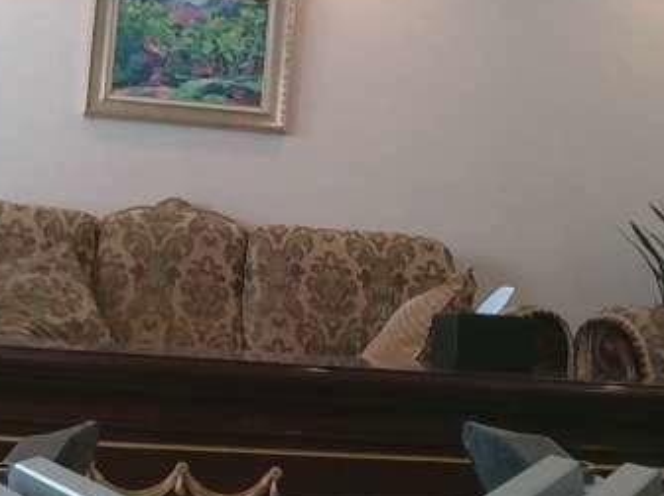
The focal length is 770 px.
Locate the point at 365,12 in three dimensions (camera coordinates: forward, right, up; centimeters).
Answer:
(322.2, 12.9, 96.9)

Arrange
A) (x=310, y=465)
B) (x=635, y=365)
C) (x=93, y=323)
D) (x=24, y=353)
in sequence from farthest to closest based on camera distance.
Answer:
(x=93, y=323) > (x=635, y=365) > (x=310, y=465) > (x=24, y=353)

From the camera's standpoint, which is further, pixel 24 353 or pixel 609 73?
pixel 609 73

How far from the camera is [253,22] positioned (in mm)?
3110

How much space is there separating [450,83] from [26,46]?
1.715m

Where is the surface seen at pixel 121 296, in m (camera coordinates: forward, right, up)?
(2.581, -0.726, -0.166)

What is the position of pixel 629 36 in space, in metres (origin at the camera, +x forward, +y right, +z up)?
(3.450, 1.256, 0.903)

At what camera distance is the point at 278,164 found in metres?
3.079

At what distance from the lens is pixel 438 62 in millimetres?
3261

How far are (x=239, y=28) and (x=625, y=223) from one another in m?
1.782

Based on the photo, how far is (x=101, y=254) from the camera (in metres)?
2.633

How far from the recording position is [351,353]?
2.613 metres

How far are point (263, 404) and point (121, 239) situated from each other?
1.894 m

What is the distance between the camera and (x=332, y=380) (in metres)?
0.890

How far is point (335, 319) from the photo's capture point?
2679mm

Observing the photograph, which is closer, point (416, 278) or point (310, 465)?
point (310, 465)

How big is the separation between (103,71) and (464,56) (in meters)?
1.478

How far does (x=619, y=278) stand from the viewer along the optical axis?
3.304 metres

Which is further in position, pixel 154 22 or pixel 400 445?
pixel 154 22

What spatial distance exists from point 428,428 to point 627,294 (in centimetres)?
260.4

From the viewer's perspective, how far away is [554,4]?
133.73 inches

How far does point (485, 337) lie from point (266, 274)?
1614 millimetres

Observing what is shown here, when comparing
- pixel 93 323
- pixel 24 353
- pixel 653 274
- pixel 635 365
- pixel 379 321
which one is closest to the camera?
pixel 24 353
